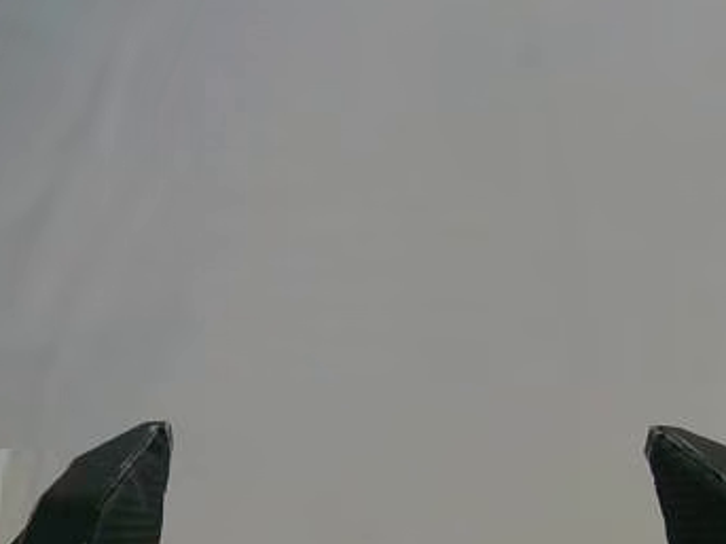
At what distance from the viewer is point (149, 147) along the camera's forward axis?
524 millimetres

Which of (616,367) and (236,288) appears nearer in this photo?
(616,367)

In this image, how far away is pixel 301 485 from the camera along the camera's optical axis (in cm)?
35.0

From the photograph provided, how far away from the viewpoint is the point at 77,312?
0.44 m

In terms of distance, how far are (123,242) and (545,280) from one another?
225 millimetres

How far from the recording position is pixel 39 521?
81 mm

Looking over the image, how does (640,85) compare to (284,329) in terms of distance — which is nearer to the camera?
(284,329)

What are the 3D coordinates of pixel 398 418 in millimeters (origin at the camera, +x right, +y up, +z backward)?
(15, -62, -364)

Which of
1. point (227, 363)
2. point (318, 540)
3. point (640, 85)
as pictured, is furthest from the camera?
point (640, 85)

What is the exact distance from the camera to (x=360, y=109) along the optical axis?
51.4 cm

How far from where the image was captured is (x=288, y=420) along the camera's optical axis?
0.37 metres

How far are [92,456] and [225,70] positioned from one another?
1.623 feet

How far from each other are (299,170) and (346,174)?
2.7cm

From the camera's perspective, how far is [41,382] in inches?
16.35

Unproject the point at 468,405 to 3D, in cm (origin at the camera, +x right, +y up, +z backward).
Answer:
(4.4, -5.6, -36.2)

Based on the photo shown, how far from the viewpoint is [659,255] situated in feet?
1.33

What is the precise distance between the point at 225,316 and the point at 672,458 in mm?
333

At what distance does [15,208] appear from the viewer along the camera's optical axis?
51.1 cm

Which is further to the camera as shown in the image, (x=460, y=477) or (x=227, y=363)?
(x=227, y=363)

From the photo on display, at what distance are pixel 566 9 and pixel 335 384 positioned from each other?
0.30 metres

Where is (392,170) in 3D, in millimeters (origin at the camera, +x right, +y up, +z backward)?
(15, 54, -472)

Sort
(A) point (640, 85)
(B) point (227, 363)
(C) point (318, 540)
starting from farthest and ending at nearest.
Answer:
1. (A) point (640, 85)
2. (B) point (227, 363)
3. (C) point (318, 540)

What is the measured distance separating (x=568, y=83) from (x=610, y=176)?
0.269ft
